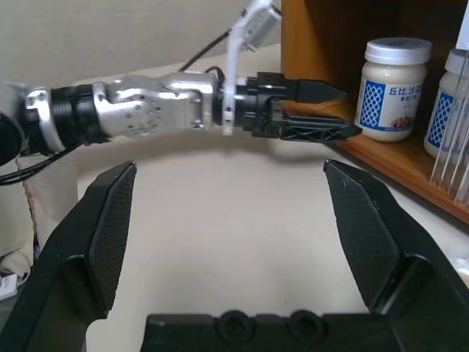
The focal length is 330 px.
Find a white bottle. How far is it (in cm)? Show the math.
Position in the image: (394, 70)
Edge pixels: (383, 141), (400, 38)
Apparent size = √((400 − 383)² + (141 − 38)²) = 104 px
Actual size ≈ 9.4 cm
Depth = focal length × actual size / apparent size = 330 × 9.4 / 104 = 29.8 cm
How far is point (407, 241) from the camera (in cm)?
6.8
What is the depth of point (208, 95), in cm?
30.1
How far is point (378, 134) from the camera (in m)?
0.310
